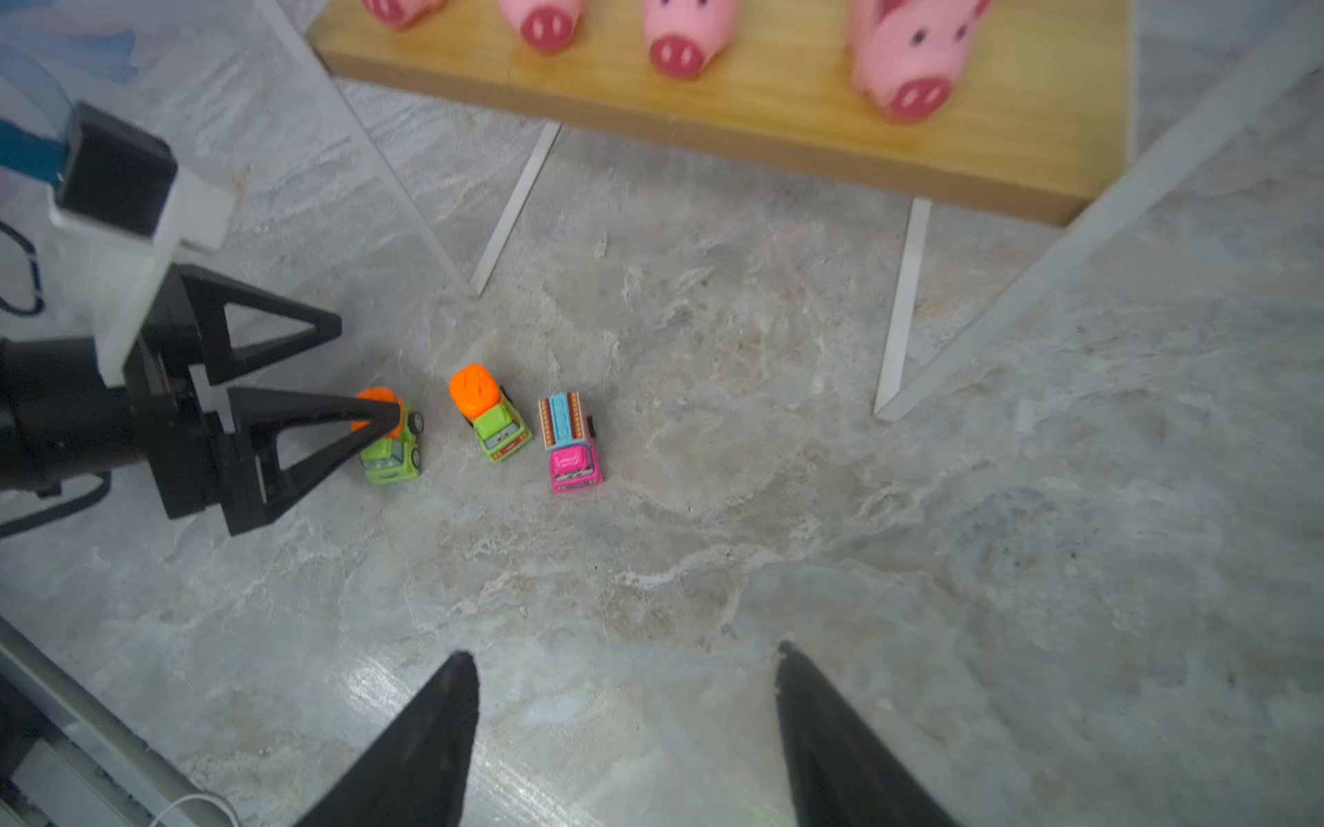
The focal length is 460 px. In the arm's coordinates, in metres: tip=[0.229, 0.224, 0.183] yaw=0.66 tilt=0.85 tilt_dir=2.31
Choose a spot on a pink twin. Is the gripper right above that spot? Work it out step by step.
Pink twin: pixel (912, 38)
Going straight down, the gripper lands at: (651, 634)
Error right in the picture ~ 0.082 m
Error up in the picture ~ 0.146 m
Picture right, in the arm's axes = (cos(yaw), sin(yaw)) = (cos(0.66), sin(0.66)) = (0.790, 0.613)
Picture up, in the arm's axes = (-sin(yaw), cos(yaw)) = (-0.613, 0.790)
Move = error right * picture right + error up * picture up = 0.082 * (0.790, 0.613) + 0.146 * (-0.613, 0.790) = (-0.025, 0.166) m
Target = tip + move = (0.229, 0.224) + (-0.025, 0.166) = (0.204, 0.390) m
Length of the move = sqrt((-0.025)**2 + 0.166**2) = 0.168 m
Lined up (within 0.02 m)? 0.168 >= 0.02, so no
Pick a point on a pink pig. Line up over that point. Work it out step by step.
Pink pig: pixel (687, 27)
Going straight down, the gripper lands at: (651, 634)
Error right in the picture ~ 0.022 m
Error up in the picture ~ 0.168 m
Picture right, in the arm's axes = (cos(yaw), sin(yaw)) = (cos(0.66), sin(0.66)) = (0.790, 0.613)
Picture up, in the arm's axes = (-sin(yaw), cos(yaw)) = (-0.613, 0.790)
Move = error right * picture right + error up * picture up = 0.022 * (0.790, 0.613) + 0.168 * (-0.613, 0.790) = (-0.086, 0.146) m
Target = tip + move = (0.229, 0.224) + (-0.086, 0.146) = (0.143, 0.370) m
Length of the move = sqrt((-0.086)**2 + 0.146**2) = 0.169 m
Lined up before moving (within 0.02 m)? 0.169 >= 0.02, so no
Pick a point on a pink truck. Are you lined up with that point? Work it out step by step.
Pink truck: pixel (567, 429)
Going straight down, the gripper lands at: (651, 634)
Error right in the picture ~ -0.043 m
Error up in the picture ~ 0.101 m
Picture right, in the arm's axes = (cos(yaw), sin(yaw)) = (cos(0.66), sin(0.66)) = (0.790, 0.613)
Picture up, in the arm's axes = (-sin(yaw), cos(yaw)) = (-0.613, 0.790)
Move = error right * picture right + error up * picture up = -0.043 * (0.790, 0.613) + 0.101 * (-0.613, 0.790) = (-0.096, 0.053) m
Target = tip + move = (0.229, 0.224) + (-0.096, 0.053) = (0.133, 0.277) m
Length of the move = sqrt((-0.096)**2 + 0.053**2) = 0.110 m
Lined up (within 0.02 m)? 0.110 >= 0.02, so no
